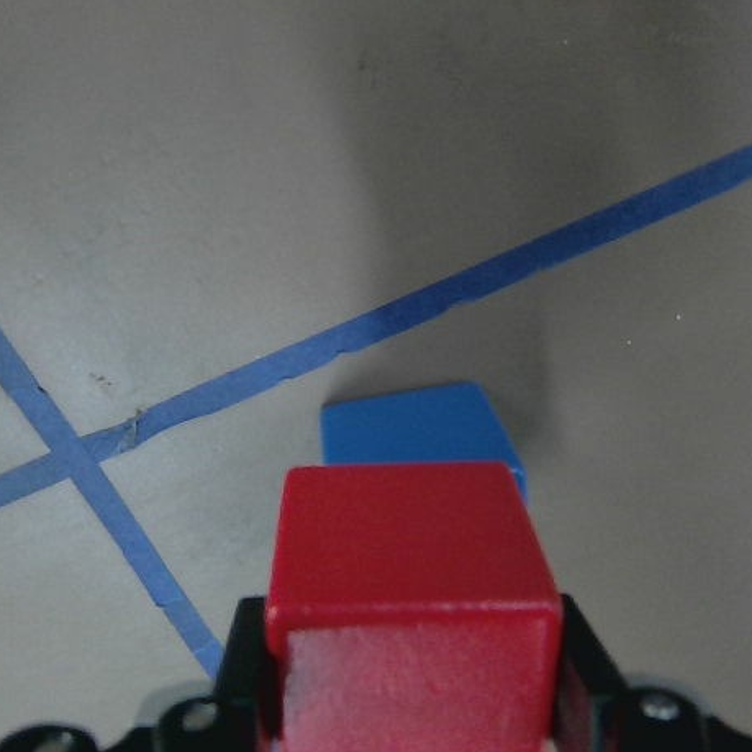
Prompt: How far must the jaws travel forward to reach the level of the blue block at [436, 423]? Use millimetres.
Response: 54 mm

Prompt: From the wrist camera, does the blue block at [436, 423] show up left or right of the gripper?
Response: right

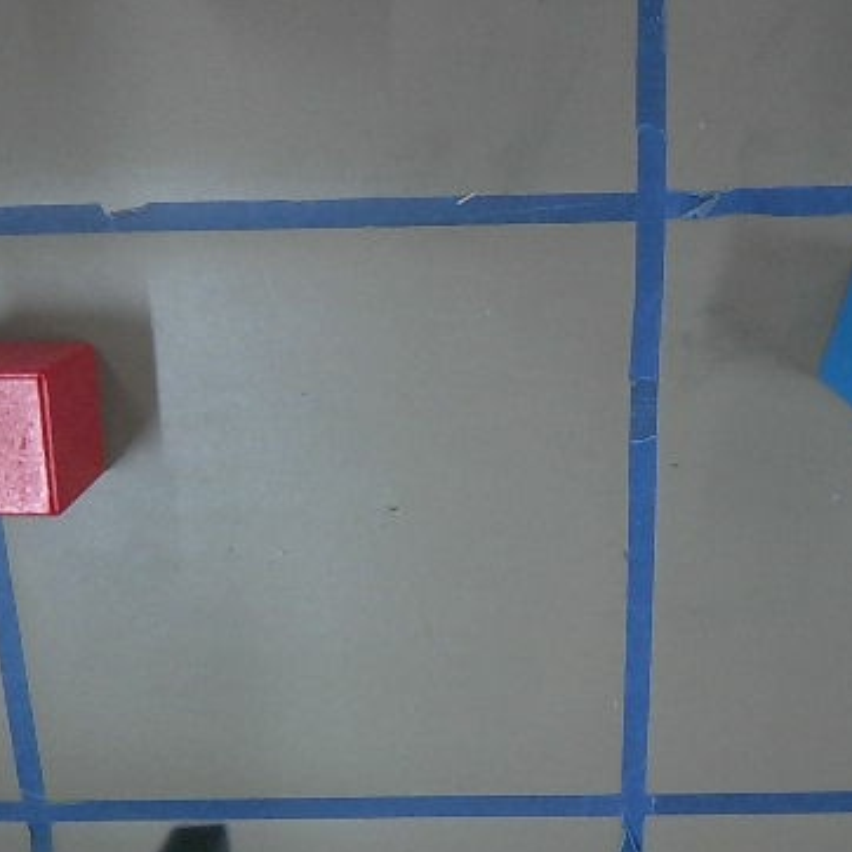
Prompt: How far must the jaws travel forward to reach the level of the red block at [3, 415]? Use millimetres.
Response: 197 mm

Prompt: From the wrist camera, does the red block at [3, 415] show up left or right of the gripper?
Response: left

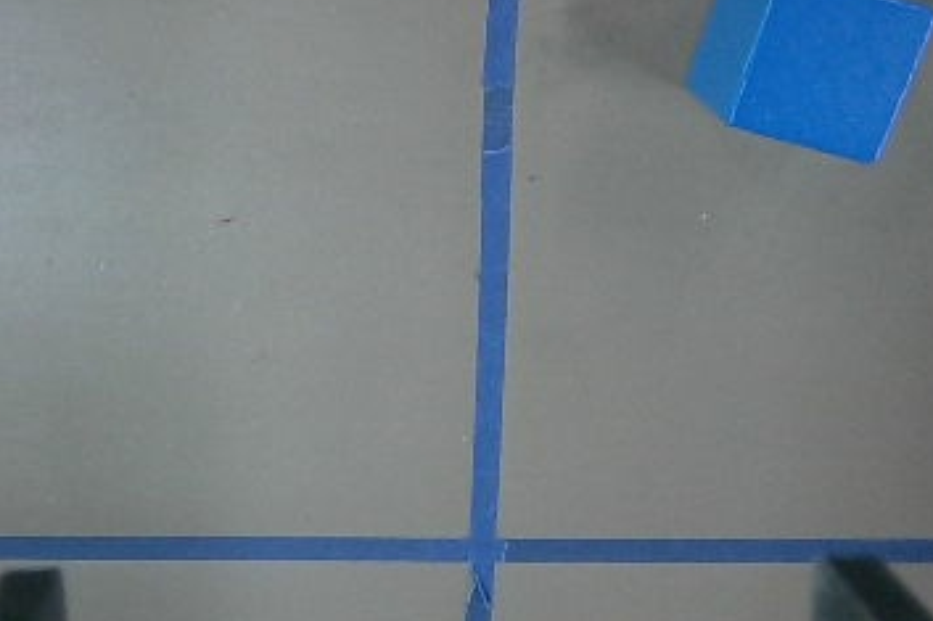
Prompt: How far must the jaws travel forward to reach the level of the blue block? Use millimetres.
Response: 206 mm

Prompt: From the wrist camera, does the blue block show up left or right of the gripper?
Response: right

